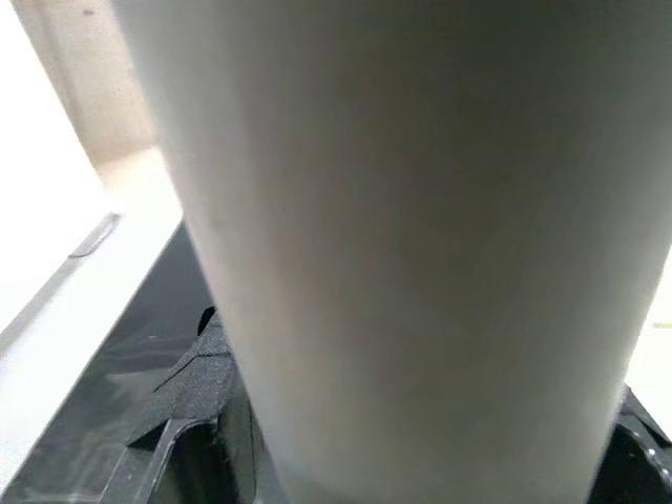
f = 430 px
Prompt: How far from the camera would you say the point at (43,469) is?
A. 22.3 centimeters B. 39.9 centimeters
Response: A. 22.3 centimeters

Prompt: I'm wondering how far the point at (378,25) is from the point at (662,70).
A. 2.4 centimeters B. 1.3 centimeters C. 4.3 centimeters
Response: A. 2.4 centimeters

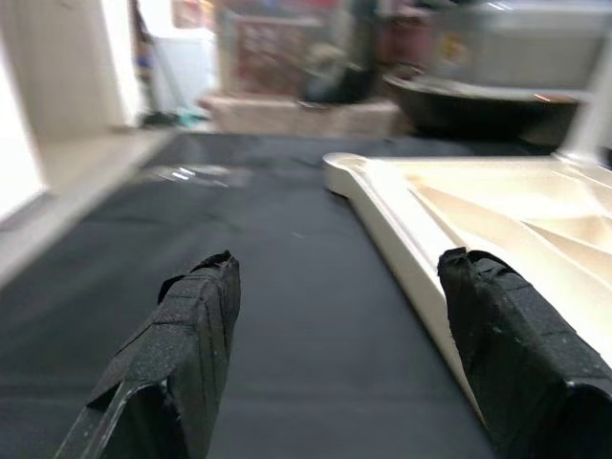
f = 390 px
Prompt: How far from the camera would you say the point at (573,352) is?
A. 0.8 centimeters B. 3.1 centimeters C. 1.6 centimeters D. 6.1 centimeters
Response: D. 6.1 centimeters

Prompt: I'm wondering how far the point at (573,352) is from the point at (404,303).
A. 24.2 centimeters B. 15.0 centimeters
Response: A. 24.2 centimeters

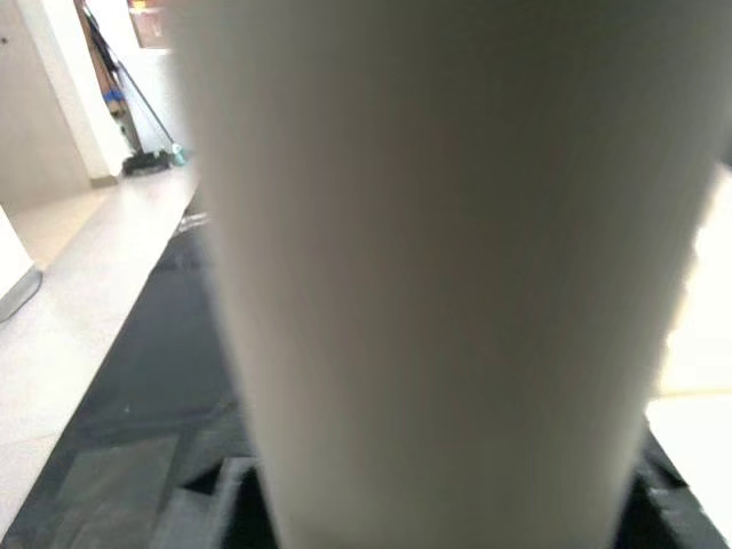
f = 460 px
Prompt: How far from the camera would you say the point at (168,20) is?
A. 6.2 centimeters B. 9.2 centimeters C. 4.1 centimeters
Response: C. 4.1 centimeters

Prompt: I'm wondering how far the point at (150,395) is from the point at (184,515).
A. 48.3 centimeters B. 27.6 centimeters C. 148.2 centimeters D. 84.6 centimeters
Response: B. 27.6 centimeters

